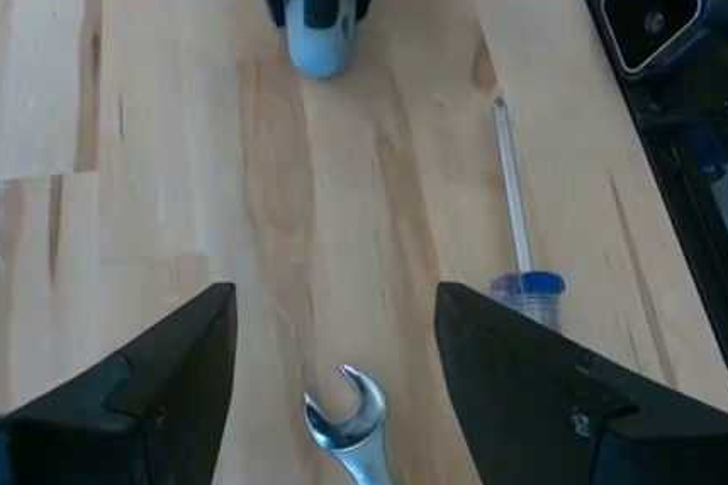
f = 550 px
> What two moves in the plane perpendicular to the gripper's axis would put the TCP in line with the silver wrench located at x=353, y=433? Measure in mm. Leave out the unit. Use signs: + is right and down.
[11, 83]
> What is the depth gap between the gripper fingertips and the silver wrench located at x=353, y=433, along the approach direction only? Measure in mm. Leave out the unit.
58
